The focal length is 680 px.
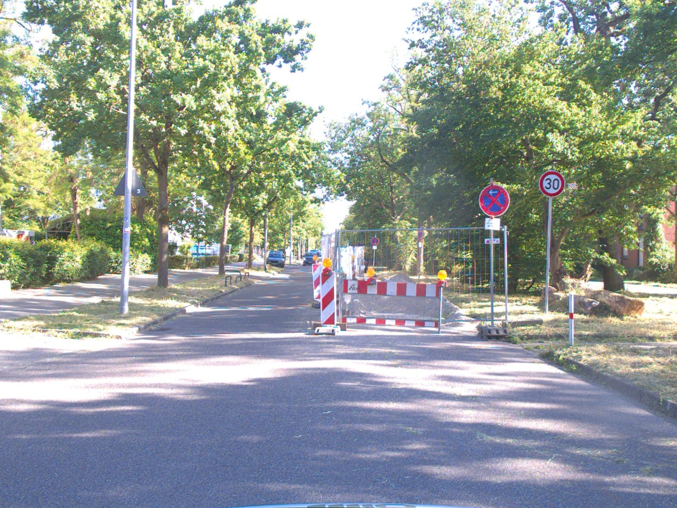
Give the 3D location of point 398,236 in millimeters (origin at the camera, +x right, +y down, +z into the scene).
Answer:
(4724, -1274, 53513)

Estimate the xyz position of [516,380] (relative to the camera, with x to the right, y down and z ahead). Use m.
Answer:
(2.25, 1.53, 8.74)

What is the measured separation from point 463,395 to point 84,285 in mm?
21945

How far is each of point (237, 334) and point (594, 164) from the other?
46.5 feet

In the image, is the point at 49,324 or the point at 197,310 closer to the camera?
the point at 49,324

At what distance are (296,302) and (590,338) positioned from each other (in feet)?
37.0

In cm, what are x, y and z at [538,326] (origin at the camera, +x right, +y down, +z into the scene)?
(399, 137, 1371)

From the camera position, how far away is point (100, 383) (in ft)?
27.4

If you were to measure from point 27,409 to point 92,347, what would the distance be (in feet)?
16.7

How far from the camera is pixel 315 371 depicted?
353 inches

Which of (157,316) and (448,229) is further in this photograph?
(448,229)

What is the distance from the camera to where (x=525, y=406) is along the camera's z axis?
7213 millimetres

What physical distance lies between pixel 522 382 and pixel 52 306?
1345 cm

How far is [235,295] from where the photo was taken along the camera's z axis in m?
26.0

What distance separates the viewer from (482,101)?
2161 cm

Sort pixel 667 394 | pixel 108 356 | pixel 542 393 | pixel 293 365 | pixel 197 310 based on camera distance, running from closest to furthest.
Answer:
pixel 667 394 → pixel 542 393 → pixel 293 365 → pixel 108 356 → pixel 197 310

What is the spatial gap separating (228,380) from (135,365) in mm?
1978

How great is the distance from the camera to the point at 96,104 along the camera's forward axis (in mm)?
19836

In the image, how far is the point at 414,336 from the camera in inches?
525

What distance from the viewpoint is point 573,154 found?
20009mm

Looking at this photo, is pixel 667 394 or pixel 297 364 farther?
pixel 297 364

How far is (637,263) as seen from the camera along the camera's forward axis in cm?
4490

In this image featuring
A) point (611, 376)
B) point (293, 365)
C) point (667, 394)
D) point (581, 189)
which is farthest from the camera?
point (581, 189)
